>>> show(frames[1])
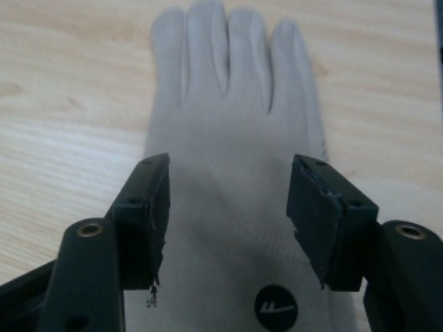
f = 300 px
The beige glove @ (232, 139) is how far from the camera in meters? 0.142
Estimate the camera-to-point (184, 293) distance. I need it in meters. 0.100
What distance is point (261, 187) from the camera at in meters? 0.124
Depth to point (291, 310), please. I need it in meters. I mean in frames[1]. 0.098
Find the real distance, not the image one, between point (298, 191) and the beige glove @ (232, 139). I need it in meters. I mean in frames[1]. 0.057
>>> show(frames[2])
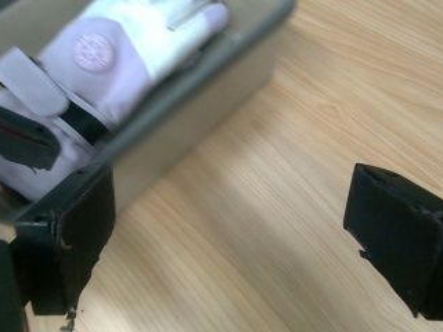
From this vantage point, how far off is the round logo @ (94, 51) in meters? 0.216
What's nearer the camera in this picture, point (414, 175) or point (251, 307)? point (251, 307)
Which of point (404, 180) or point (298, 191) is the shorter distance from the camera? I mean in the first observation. point (298, 191)
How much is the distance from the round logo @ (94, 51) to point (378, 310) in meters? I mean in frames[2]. 0.269
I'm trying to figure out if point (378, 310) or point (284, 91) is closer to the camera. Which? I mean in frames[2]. point (378, 310)
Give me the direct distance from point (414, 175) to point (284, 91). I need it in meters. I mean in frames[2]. 0.126
